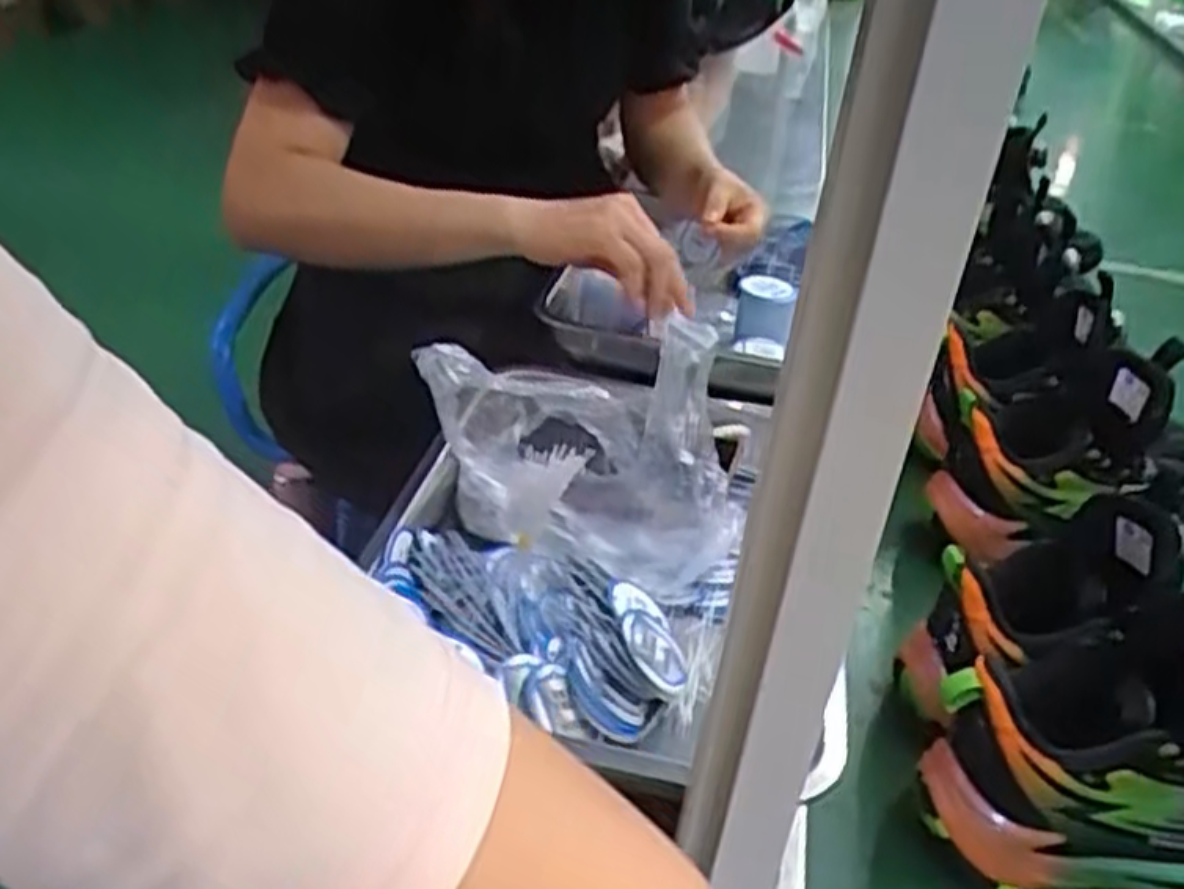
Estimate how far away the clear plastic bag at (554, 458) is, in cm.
65.3
